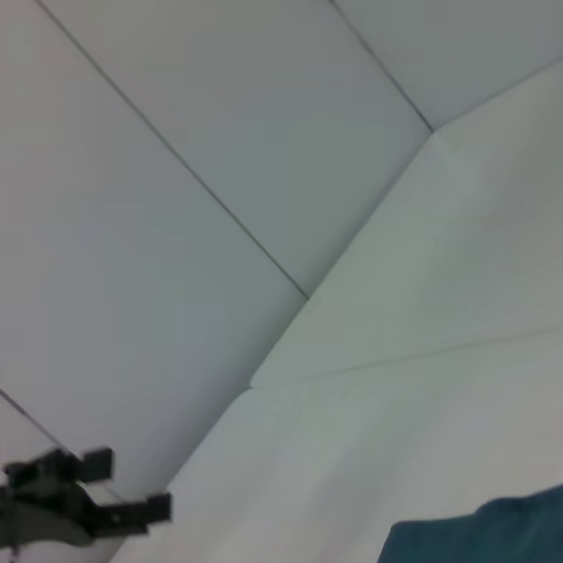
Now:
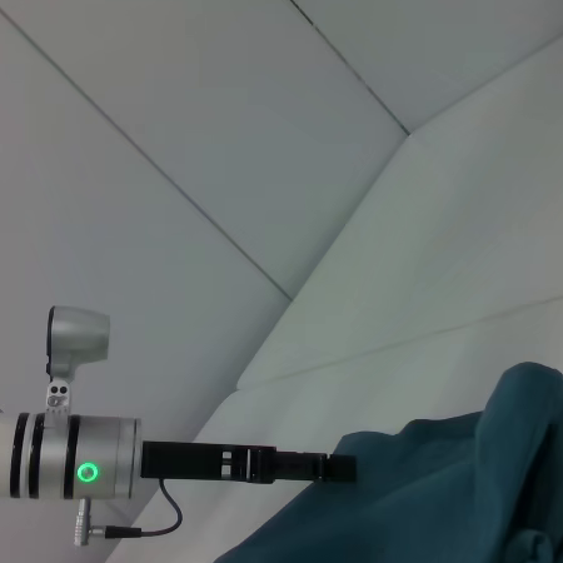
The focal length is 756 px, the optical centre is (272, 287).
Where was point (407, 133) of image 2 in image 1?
[431, 130]
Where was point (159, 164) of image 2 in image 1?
[179, 153]
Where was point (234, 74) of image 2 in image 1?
[259, 63]
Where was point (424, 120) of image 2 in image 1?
[450, 118]
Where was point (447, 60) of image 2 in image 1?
[478, 58]
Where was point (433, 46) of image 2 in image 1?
[464, 43]
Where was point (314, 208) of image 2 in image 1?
[334, 204]
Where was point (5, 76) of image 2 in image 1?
[26, 58]
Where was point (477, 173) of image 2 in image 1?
[507, 179]
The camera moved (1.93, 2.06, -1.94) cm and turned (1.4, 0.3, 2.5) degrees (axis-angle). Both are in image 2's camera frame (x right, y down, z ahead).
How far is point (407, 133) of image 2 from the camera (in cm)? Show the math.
Same point in image 1: (431, 130)
Lens distortion: small
Corrected for the turn = (431, 130) rotated by (-1.4, -0.3, -2.5) degrees = (420, 143)
Disparity in x = 420 - 407 = 13 px
Pixels from centre = 420 - 272 = 148 px
Depth = (focal length * move right - pixels from centre * move ahead) / disparity = (756 * 1.93 - 148 * (-1.94)) / 13 = (1459.08 - (-287.12)) / 13 = 1746.2 / 13 = 134.3 cm
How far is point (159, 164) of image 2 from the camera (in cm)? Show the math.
Same point in image 1: (179, 153)
Lens distortion: small
Corrected for the turn = (179, 153) rotated by (-1.4, -0.3, -2.5) degrees = (170, 176)
Disparity in y = 176 - 164 = 12 px
Pixels from centre = 176 - 287 = -111 px
Depth = (focal length * move down - pixels from centre * move ahead) / disparity = (756 * 2.06 - (-111) * (-1.94)) / 12 = (1557.36 - 215.34) / 12 = 1342.02 / 12 = 111.8 cm
